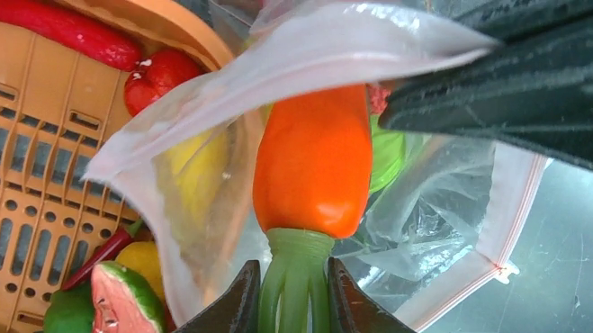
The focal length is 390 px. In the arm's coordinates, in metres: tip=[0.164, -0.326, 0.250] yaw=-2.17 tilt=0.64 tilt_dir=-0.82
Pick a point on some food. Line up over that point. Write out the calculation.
Food: at (57, 22)
Going straight down, the gripper lands at: (295, 265)
Gap right in the picture ≈ -0.140 m
Gap up in the picture ≈ 0.120 m
Picture right, in the arm's axes = (cos(yaw), sin(yaw)) = (cos(-2.17), sin(-2.17)) = (-0.564, -0.826)
Picture up, in the arm's axes = (-sin(yaw), cos(yaw)) = (0.826, -0.564)
Move = gap right * picture right + gap up * picture up = -0.140 * (-0.564, -0.826) + 0.120 * (0.826, -0.564) = (0.178, 0.048) m
New position = tip + move = (0.164, -0.326) + (0.178, 0.048) = (0.342, -0.278) m
Distance to move = sqrt(0.178^2 + 0.048^2) = 0.184 m
Already lined up (within 0.02 m)? 0.184 >= 0.02, so no
